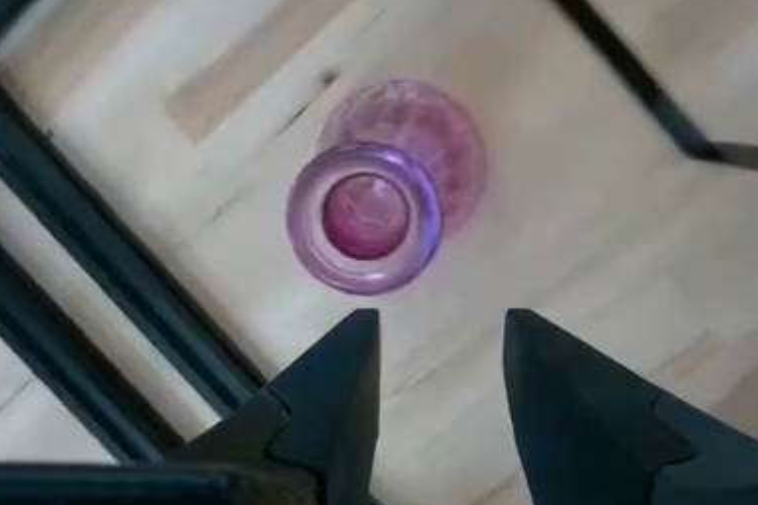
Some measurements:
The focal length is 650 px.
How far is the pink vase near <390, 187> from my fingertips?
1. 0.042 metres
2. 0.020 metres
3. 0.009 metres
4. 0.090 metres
1

